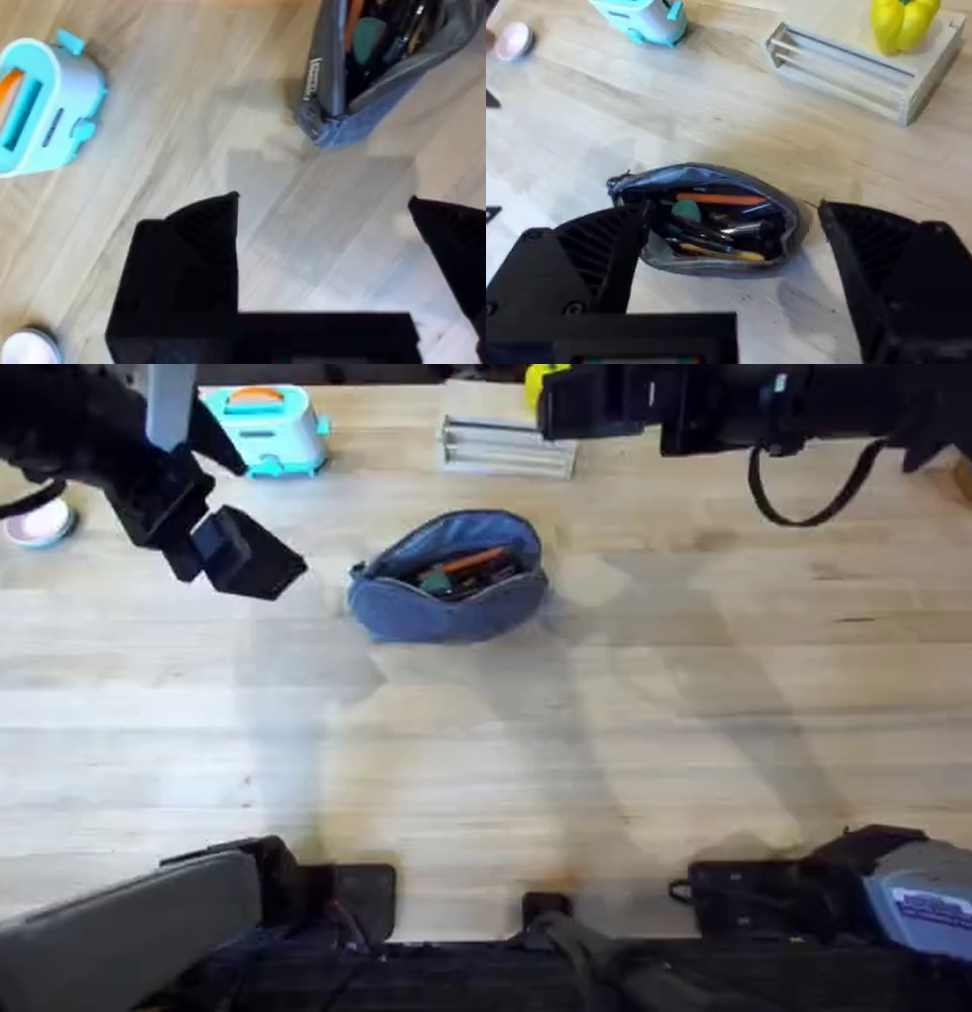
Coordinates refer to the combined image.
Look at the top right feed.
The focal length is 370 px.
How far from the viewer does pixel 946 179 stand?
37.7 centimetres

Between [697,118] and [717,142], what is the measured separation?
5.0cm

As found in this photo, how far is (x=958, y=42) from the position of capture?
40.4 cm

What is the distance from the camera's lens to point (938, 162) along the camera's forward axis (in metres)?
0.384

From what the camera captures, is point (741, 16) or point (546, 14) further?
point (546, 14)

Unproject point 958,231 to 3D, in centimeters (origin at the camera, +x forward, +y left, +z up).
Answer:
(36.0, -22.4, -4.9)

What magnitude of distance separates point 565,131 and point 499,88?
0.224 metres

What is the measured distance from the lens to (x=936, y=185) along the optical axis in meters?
0.379

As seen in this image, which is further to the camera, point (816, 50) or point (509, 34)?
point (509, 34)

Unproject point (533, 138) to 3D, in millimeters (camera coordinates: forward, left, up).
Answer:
(635, 335, 74)

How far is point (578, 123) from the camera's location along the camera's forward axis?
60.3 centimetres

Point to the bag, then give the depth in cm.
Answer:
(708, 232), 42.2 cm

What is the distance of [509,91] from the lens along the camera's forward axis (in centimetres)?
69.8

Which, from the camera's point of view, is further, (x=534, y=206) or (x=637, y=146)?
(x=534, y=206)

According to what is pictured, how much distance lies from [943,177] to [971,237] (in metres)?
0.065

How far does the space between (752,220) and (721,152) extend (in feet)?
0.388

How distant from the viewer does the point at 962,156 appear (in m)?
0.377

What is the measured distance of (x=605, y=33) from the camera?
25.25 inches
